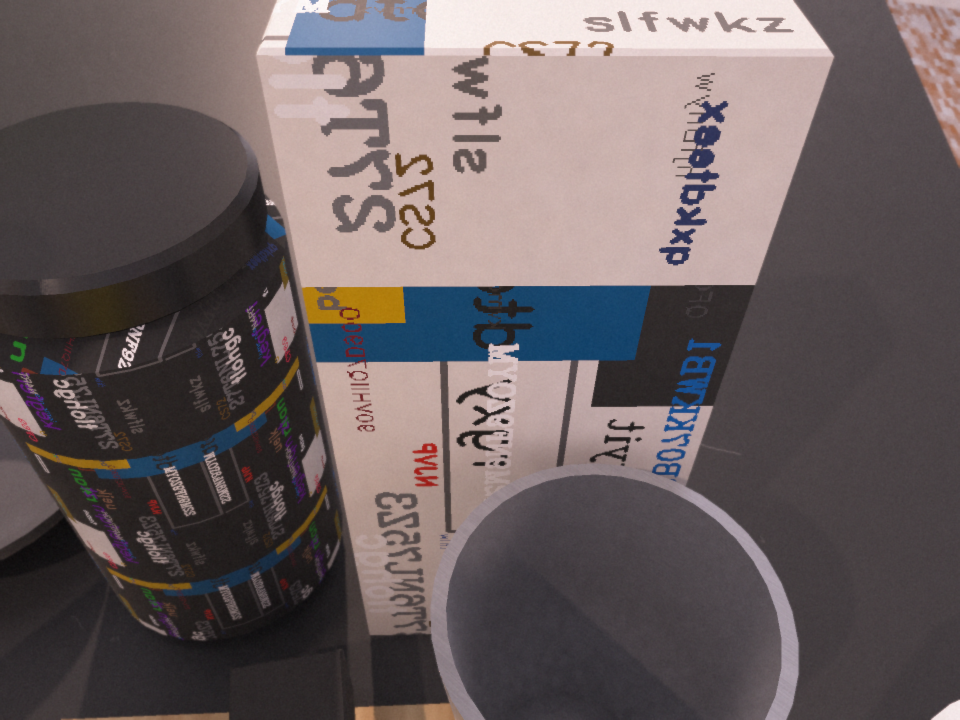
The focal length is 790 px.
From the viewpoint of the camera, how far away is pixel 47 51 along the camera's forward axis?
0.527m

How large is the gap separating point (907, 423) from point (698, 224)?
0.225 metres

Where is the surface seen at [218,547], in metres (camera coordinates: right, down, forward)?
(-0.069, 0.049, 0.208)

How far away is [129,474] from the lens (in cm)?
18.0

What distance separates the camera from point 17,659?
0.242 m

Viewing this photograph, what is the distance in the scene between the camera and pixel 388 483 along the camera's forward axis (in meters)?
0.190

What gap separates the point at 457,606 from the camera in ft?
0.533

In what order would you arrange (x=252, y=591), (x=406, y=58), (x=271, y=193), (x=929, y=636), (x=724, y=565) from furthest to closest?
(x=271, y=193)
(x=929, y=636)
(x=252, y=591)
(x=724, y=565)
(x=406, y=58)

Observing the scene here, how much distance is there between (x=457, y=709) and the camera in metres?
0.137

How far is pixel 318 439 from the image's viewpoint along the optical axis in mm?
226

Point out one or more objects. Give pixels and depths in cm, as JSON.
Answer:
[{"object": "jar", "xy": [164, 364], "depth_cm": 16.1}]

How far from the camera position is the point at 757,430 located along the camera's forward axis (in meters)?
0.309

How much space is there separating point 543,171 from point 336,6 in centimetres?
4.1

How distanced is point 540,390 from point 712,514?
0.145 feet

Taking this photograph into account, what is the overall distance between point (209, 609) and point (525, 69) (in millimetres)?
181

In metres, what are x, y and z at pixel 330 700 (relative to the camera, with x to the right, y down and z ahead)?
(-0.039, 0.088, 0.205)

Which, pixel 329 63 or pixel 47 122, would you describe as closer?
pixel 329 63

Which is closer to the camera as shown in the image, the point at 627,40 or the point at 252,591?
the point at 627,40
